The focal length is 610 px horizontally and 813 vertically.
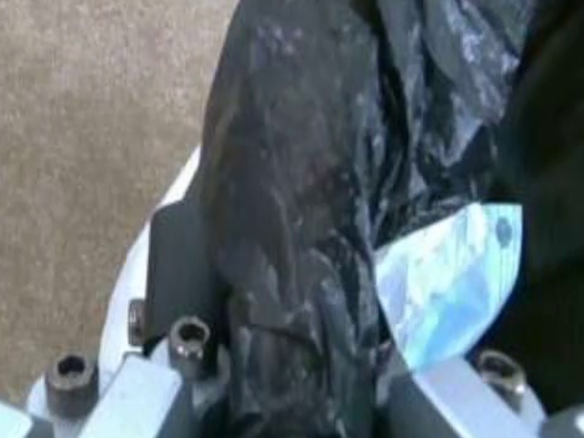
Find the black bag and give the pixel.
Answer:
[384, 58]

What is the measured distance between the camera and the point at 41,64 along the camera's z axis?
44.1 centimetres

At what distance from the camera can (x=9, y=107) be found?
420 mm

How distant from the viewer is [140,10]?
498 millimetres

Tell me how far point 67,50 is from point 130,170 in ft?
0.29

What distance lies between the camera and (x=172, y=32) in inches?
20.04

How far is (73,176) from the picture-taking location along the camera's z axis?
435 mm

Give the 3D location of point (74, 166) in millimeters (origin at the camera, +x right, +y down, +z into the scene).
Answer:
(-164, -30, 436)

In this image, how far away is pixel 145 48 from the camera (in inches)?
19.33

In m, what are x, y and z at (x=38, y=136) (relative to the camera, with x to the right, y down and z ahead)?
(-0.189, -0.046, 0.426)

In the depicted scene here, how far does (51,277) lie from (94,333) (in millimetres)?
43

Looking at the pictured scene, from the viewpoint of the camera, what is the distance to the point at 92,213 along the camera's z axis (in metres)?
0.43

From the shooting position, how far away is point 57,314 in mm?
406

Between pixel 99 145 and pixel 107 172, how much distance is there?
18mm
